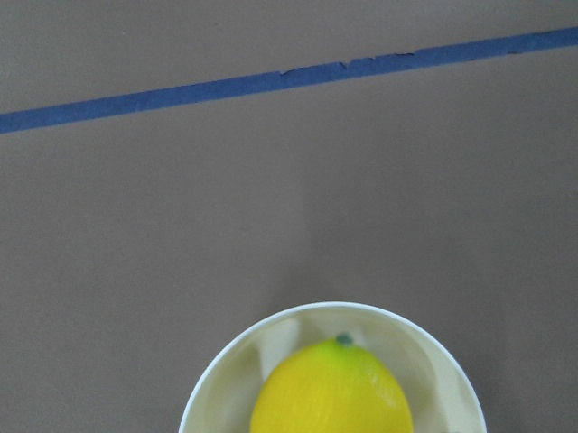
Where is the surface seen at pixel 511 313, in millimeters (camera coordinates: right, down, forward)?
(110, 47, 208)

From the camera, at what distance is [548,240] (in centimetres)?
21.0

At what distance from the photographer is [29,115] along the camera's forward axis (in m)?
0.208

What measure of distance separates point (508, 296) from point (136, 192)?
0.191 m

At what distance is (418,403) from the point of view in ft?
0.614

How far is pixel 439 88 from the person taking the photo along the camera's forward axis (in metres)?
0.213

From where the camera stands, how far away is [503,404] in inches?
8.08

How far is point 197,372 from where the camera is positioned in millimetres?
205

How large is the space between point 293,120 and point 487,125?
0.099 metres

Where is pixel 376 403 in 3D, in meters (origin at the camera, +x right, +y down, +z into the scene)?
(0.034, 0.072, 0.163)

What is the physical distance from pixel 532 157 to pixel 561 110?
0.029 meters

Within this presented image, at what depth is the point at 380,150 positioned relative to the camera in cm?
21.1

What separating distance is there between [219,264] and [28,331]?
0.323 ft

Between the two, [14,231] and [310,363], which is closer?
[310,363]

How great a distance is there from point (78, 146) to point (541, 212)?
23.4cm

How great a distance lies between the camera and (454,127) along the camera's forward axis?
8.37 inches

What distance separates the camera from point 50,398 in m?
0.203

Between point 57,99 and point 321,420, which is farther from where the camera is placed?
point 57,99

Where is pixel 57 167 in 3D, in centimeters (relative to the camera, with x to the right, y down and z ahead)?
(-11.5, -2.5, 20.8)

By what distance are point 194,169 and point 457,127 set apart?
0.134 meters
